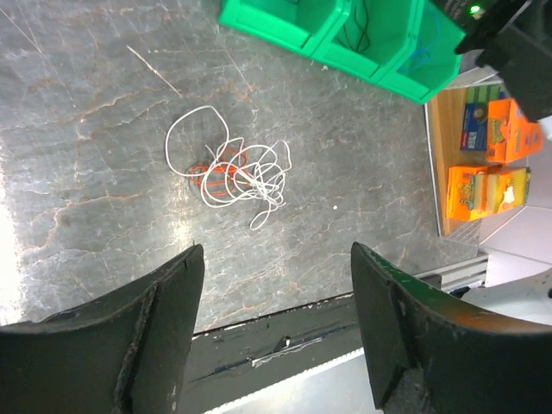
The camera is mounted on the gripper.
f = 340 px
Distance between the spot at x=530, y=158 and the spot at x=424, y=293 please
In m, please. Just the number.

0.786

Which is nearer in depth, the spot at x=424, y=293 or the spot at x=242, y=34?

spot at x=424, y=293

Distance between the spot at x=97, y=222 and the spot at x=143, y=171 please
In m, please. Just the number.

0.071

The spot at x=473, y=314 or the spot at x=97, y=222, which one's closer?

spot at x=473, y=314

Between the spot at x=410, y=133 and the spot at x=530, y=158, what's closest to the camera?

spot at x=410, y=133

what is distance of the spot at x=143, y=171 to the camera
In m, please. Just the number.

0.365

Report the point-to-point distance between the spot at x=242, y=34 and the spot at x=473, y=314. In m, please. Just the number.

0.407

